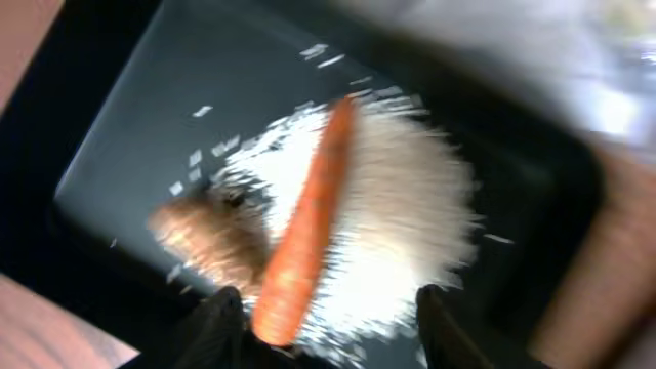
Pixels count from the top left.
camera range to the brown scrap at <205, 238>: 18 cm
front-most of the point at <141, 340>, the point at <158, 137>: The point at <141, 340>
the white rice at <404, 236> / the brown scrap at <205, 238> distance: 11 cm
the white rice at <404, 236> distance from lens: 19 cm
the point at <280, 347> range from camera: 19 cm
depth to the point at <72, 232>: 19 cm
distance from camera to the point at <568, 178>: 18 cm
